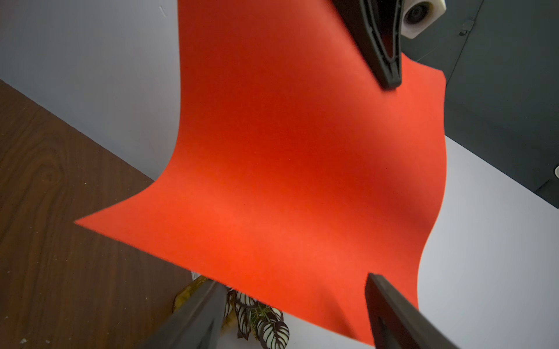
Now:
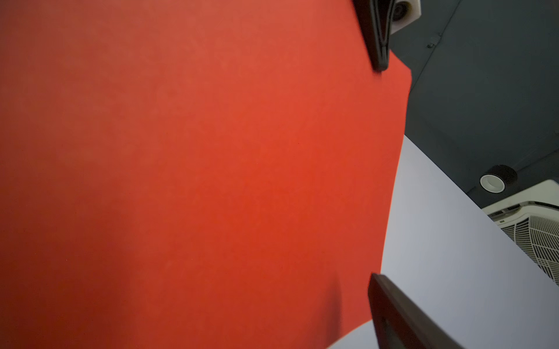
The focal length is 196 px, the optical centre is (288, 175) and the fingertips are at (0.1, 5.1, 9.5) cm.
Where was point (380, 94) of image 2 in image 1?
[399, 110]
